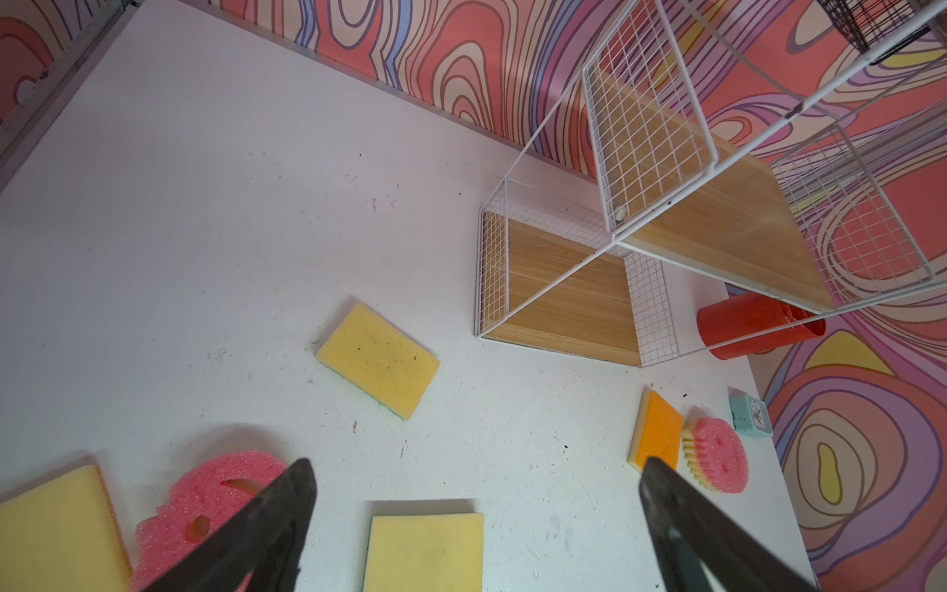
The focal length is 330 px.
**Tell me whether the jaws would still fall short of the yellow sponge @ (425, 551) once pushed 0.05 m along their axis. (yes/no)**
yes

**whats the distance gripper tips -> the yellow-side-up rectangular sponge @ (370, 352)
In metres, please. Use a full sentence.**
The distance from the fingertips to the yellow-side-up rectangular sponge @ (370, 352) is 0.282 m.

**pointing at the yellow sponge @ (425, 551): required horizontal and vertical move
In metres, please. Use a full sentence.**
The end effector points straight at the yellow sponge @ (425, 551) after shifting 0.047 m left and 0.257 m down.

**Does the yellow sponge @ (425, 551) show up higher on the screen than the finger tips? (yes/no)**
No.

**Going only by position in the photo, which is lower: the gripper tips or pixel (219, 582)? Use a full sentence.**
In the photo, pixel (219, 582) appears lower than the gripper tips.

